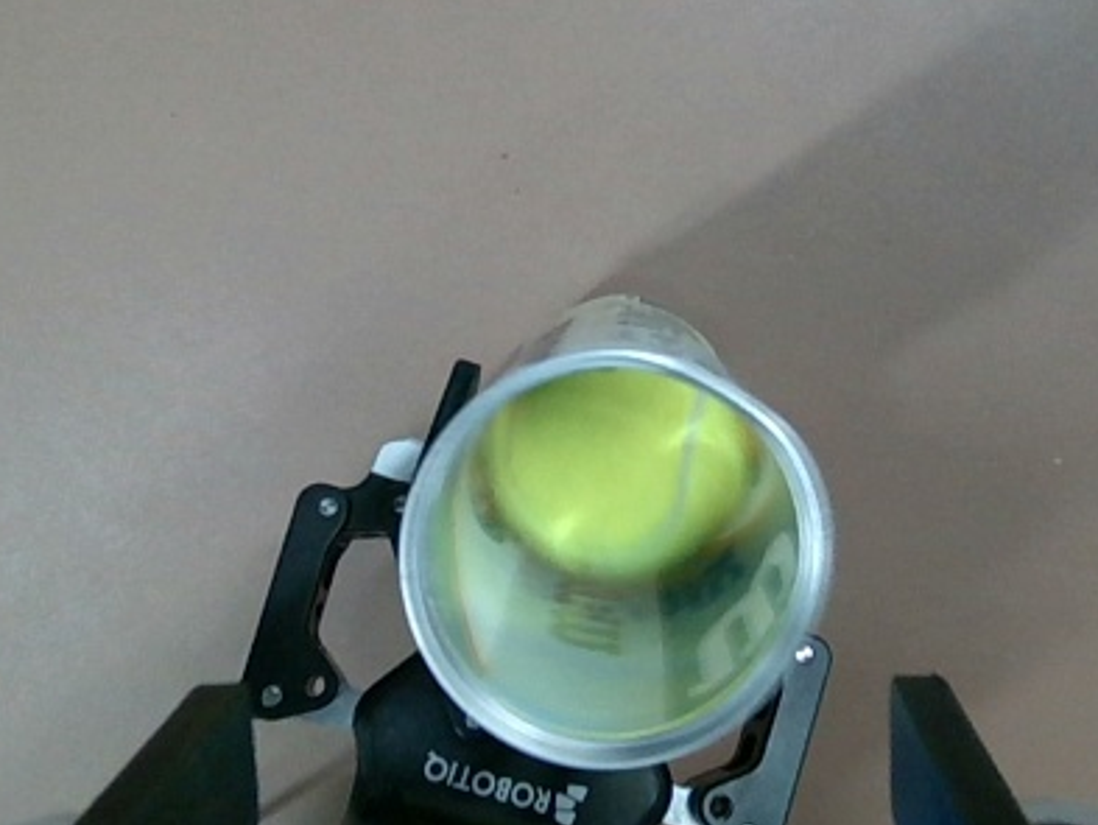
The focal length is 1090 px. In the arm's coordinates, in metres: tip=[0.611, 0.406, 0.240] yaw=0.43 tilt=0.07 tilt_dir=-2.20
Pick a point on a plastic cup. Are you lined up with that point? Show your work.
Plastic cup: pixel (618, 538)
Going straight down, the gripper lands at: (606, 556)
Error right in the image ≈ 0.003 m
Error up in the image ≈ 0.003 m
Image right, in the arm's axes = (cos(yaw), sin(yaw)) = (cos(0.43), sin(0.43)) = (0.909, 0.417)
Image up, in the arm's axes = (-sin(yaw), cos(yaw)) = (-0.417, 0.909)
Move = error right · image right + error up · image up = 0.003 · (0.909, 0.417) + 0.003 · (-0.417, 0.909) = (0.001, 0.004) m
Target = tip + move = (0.611, 0.406) + (0.001, 0.004) = (0.612, 0.410) m
Distance to move = √(0.001² + 0.004²) = 0.004 m
Lined up (within 0.02 m)? 0.004 < 0.02, so yes
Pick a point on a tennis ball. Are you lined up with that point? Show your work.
Tennis ball: pixel (618, 468)
Going straight down, the gripper lands at: (606, 556)
Error right in the image ≈ 0.003 m
Error up in the image ≈ 0.018 m
Image right, in the arm's axes = (cos(yaw), sin(yaw)) = (cos(0.43), sin(0.43)) = (0.909, 0.417)
Image up, in the arm's axes = (-sin(yaw), cos(yaw)) = (-0.417, 0.909)
Move = error right · image right + error up · image up = 0.003 · (0.909, 0.417) + 0.018 · (-0.417, 0.909) = (-0.005, 0.018) m
Target = tip + move = (0.611, 0.406) + (-0.005, 0.018) = (0.606, 0.424) m
Distance to move = √((-0.005)² + 0.018²) = 0.019 m
Lined up (within 0.02 m)? 0.019 < 0.02, so yes
